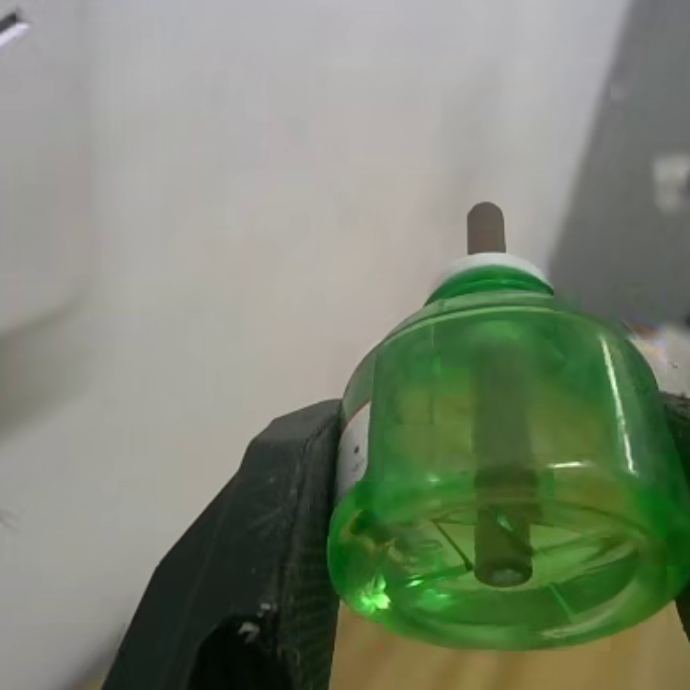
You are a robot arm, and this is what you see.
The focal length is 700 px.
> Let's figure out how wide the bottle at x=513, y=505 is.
1.5 in.
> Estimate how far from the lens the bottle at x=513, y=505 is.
2.8 in.
